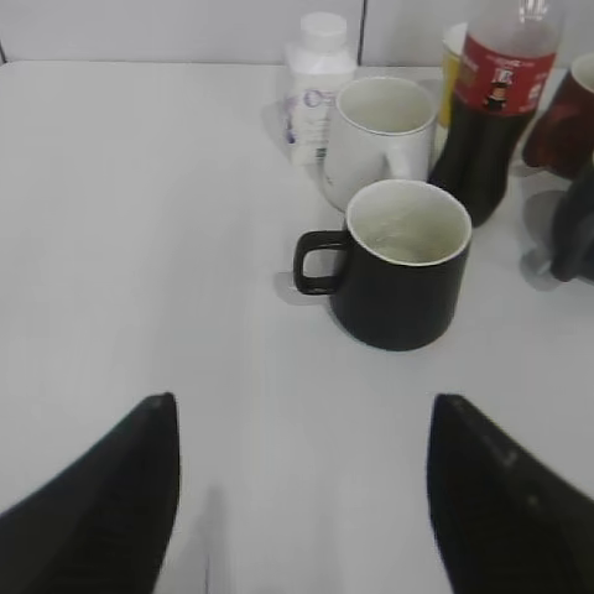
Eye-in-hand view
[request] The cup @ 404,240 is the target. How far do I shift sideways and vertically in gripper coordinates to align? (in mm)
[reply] 80 right / 59 down
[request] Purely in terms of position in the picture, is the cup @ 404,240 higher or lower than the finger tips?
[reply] higher
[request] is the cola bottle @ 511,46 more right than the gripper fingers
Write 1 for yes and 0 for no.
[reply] 1
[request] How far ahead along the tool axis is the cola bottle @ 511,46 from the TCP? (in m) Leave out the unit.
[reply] 0.322
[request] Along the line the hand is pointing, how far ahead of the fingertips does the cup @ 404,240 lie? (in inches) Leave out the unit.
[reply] 12.7
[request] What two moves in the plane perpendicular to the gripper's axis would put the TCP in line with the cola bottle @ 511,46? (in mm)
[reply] 139 right / 72 up
